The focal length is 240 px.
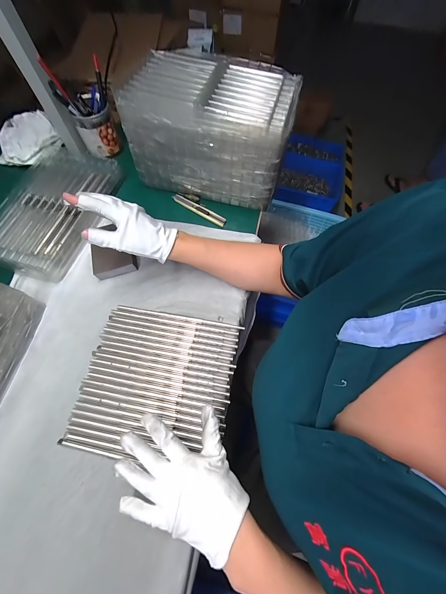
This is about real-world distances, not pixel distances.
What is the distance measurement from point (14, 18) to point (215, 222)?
406 mm

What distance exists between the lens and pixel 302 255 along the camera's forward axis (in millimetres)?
330

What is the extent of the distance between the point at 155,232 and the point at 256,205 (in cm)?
23.0

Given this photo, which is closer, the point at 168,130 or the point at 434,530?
the point at 434,530

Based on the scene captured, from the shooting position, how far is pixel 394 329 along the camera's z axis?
0.173 m

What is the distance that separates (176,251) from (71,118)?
37.6 centimetres

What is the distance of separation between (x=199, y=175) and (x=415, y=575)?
1.729 ft

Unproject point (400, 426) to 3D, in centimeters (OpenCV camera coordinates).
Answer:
(12.0, 8.8, 16.3)

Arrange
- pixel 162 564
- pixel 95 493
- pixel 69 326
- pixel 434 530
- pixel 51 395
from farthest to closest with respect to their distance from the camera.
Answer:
pixel 69 326 > pixel 51 395 > pixel 95 493 > pixel 162 564 > pixel 434 530

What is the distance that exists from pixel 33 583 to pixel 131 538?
114mm

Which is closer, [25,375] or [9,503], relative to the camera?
[9,503]

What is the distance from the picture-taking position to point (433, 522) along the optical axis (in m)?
0.138

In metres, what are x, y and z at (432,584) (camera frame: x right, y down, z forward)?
(0.118, 0.162, 0.135)

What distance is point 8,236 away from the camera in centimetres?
43.6

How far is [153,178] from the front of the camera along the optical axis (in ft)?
1.605

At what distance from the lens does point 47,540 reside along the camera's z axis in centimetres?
28.5

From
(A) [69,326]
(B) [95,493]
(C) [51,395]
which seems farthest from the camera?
(A) [69,326]

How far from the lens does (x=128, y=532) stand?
0.285 m

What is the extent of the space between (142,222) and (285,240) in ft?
1.876

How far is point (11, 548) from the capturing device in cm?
28.4

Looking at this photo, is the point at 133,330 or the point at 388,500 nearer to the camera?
the point at 388,500

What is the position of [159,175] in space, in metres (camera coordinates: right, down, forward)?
(-0.127, -0.242, 0.476)

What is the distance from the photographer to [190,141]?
39.7 cm
